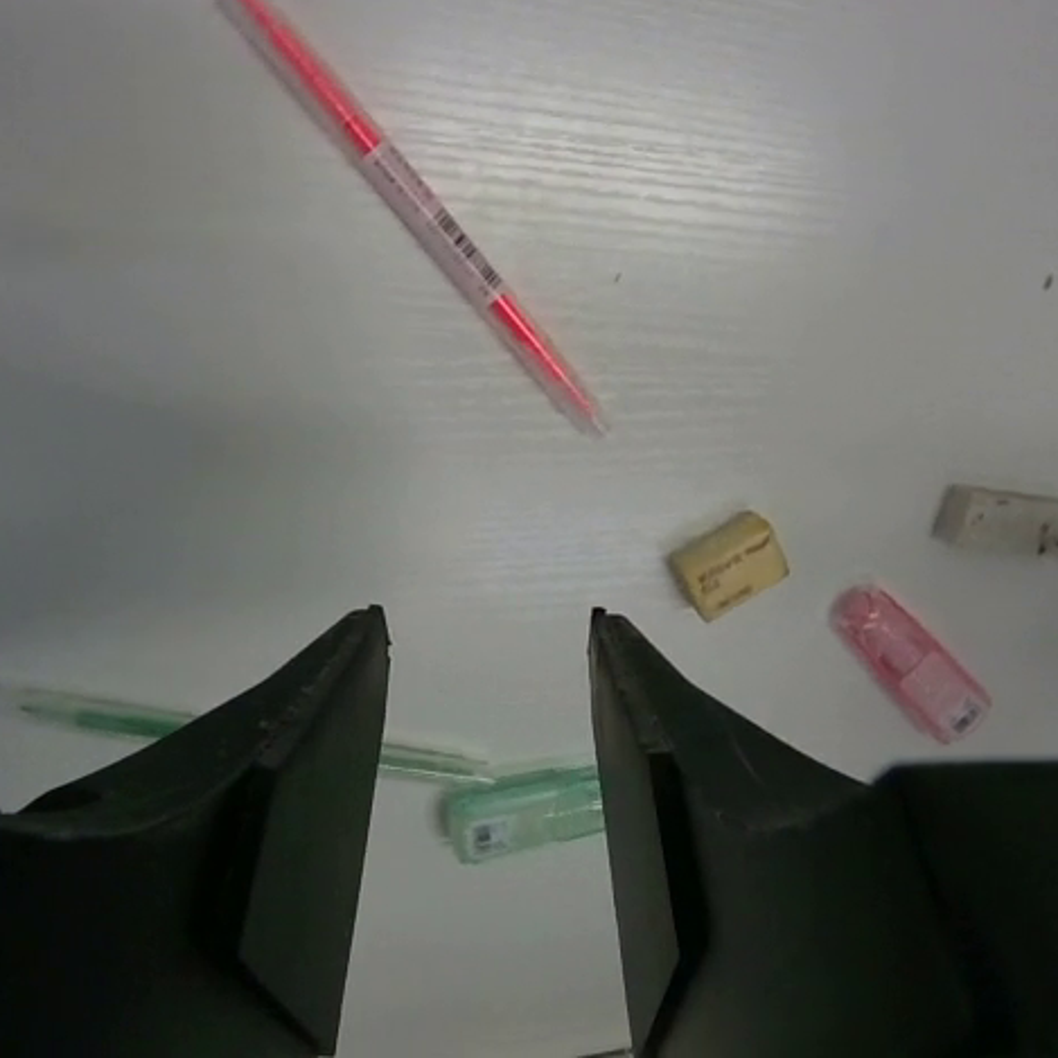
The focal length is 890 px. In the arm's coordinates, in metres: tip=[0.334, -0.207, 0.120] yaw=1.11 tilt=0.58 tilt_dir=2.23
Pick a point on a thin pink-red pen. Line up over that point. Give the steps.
Thin pink-red pen: at (283, 43)
Spot straight below the gripper: (390, 451)
Offset right in the picture ≈ -0.020 m
Offset up in the picture ≈ 0.102 m
Picture right, in the arm's axes = (cos(yaw), sin(yaw)) = (cos(1.11), sin(1.11)) = (0.445, 0.896)
Picture up, in the arm's axes = (-sin(yaw), cos(yaw)) = (-0.896, 0.445)
Move = offset right × picture right + offset up × picture up = -0.020 × (0.445, 0.896) + 0.102 × (-0.896, 0.445) = (-0.100, 0.027) m
Target = tip + move = (0.334, -0.207) + (-0.100, 0.027) = (0.234, -0.180) m
Distance to move = √((-0.100)² + 0.027²) = 0.104 m
Already lined up (within 0.02 m)? 0.104 ≥ 0.02, so no
